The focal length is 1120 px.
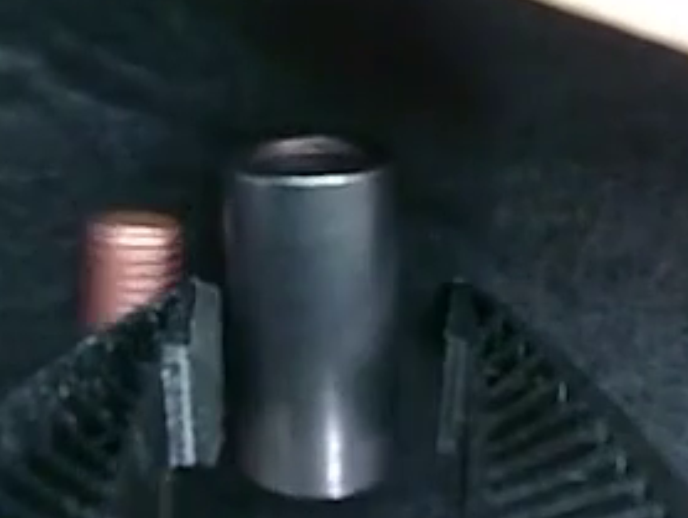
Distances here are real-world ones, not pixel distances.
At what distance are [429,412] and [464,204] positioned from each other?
0.027 meters

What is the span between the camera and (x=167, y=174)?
0.439 feet

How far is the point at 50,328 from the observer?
5.55 inches

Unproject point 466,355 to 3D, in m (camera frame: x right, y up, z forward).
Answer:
(0.012, -0.010, 0.115)

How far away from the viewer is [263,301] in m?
0.116

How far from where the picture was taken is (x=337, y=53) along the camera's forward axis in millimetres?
129

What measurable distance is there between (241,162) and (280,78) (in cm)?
1.8

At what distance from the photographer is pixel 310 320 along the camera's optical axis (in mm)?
116

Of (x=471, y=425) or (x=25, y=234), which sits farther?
(x=25, y=234)

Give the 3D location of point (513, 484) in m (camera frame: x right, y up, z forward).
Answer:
(0.014, -0.019, 0.100)

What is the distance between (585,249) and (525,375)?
0.030 meters

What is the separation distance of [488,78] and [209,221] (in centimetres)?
3.8

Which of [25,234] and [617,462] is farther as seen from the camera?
[25,234]

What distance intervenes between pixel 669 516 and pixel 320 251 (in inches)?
1.57

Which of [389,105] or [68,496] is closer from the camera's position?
[68,496]

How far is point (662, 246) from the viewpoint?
0.446ft

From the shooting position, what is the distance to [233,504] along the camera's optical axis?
150 millimetres

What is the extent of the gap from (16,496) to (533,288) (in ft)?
0.221

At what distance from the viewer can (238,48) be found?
0.128 meters

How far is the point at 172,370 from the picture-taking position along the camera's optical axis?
11.6cm

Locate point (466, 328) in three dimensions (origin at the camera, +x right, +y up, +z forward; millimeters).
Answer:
(13, -7, 120)
